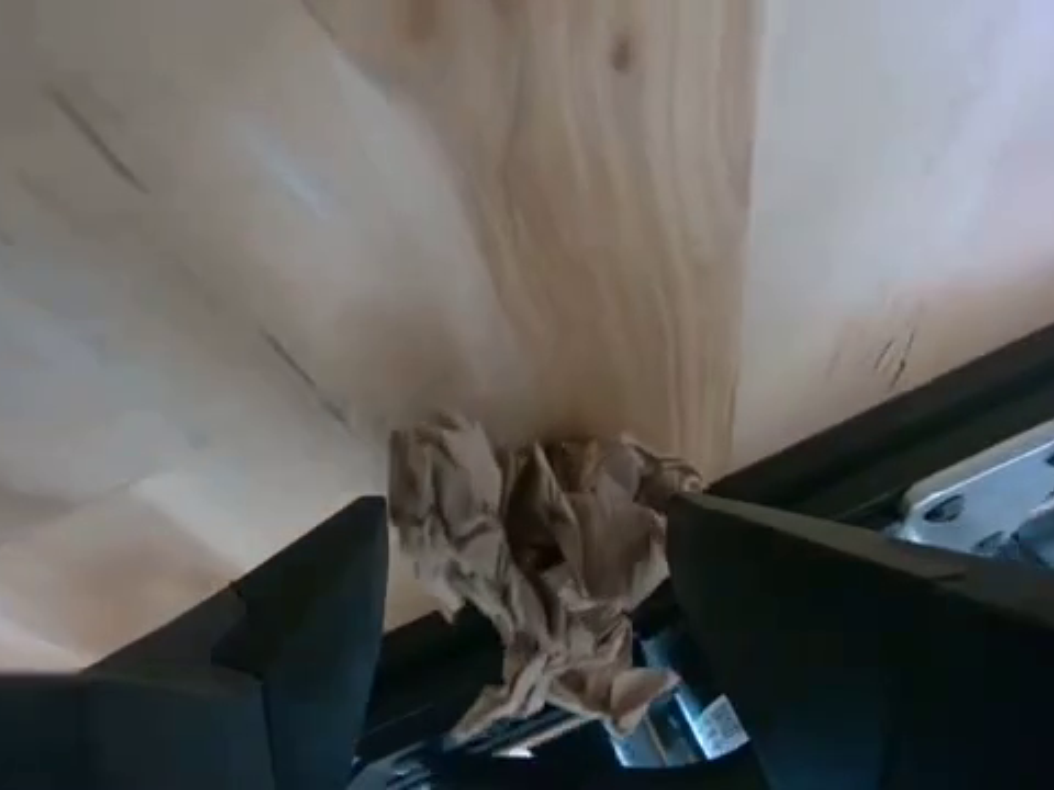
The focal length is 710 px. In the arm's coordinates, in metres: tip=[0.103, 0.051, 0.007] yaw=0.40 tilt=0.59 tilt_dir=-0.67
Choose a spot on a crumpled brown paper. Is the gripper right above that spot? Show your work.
Crumpled brown paper: at (521, 547)
Going straight down, the gripper lands at: (519, 500)
Gap right in the image ≈ -0.001 m
Gap up in the image ≈ -0.006 m
Image right, in the arm's axes = (cos(yaw), sin(yaw)) = (cos(0.40), sin(0.40)) = (0.921, 0.389)
Image up, in the arm's axes = (-sin(yaw), cos(yaw)) = (-0.389, 0.921)
Move = gap right × image right + gap up × image up = -0.001 × (0.921, 0.389) + (-0.006) × (-0.389, 0.921) = (0.001, -0.006) m
Goal = tip + move = (0.103, 0.051) + (0.001, -0.006) = (0.104, 0.045) m
Distance to move = √(0.001² + (-0.006)²) = 0.006 m
Lined up (within 0.02 m)? 0.006 < 0.02, so yes
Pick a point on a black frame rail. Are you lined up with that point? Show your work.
Black frame rail: at (984, 418)
Going straight down, the gripper lands at: (519, 500)
Gap right in the image ≈ 0.118 m
Gap up in the image ≈ -0.031 m (measured parallel to the ground, though from here the point appears above the landing spot)
Image right, in the arm's axes = (cos(yaw), sin(yaw)) = (cos(0.40), sin(0.40)) = (0.921, 0.389)
Image up, in the arm's axes = (-sin(yaw), cos(yaw)) = (-0.389, 0.921)
Move = gap right × image right + gap up × image up = 0.118 × (0.921, 0.389) + (-0.031) × (-0.389, 0.921) = (0.121, 0.017) m
Goal = tip + move = (0.103, 0.051) + (0.121, 0.017) = (0.224, 0.068) m
Distance to move = √(0.121² + 0.017²) = 0.122 m
Lined up (within 0.02 m)? 0.122 ≥ 0.02, so no
